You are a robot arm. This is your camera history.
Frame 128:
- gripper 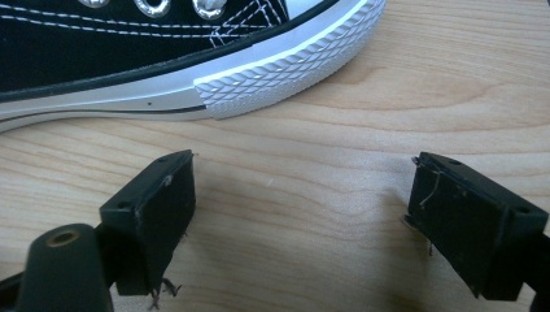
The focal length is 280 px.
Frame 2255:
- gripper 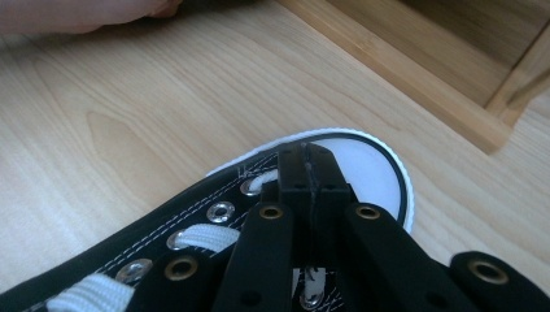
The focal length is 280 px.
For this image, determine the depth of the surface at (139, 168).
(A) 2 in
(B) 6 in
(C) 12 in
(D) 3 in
(B)
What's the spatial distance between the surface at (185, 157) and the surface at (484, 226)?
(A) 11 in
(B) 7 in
(B)
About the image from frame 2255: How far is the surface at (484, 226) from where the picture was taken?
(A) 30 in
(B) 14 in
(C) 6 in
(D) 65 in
(C)
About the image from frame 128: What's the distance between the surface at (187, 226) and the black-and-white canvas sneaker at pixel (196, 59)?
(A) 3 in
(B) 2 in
(B)
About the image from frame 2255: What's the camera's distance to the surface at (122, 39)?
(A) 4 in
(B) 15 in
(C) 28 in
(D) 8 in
(D)
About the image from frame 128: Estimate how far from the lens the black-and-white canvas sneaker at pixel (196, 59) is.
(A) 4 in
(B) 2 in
(A)
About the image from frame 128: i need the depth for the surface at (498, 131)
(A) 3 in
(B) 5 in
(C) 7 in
(B)
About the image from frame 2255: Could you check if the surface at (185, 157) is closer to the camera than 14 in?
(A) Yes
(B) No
(A)
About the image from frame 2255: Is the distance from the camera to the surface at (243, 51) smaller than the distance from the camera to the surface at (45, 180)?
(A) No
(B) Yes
(A)
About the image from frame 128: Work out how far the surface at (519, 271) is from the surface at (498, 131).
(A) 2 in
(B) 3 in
(B)
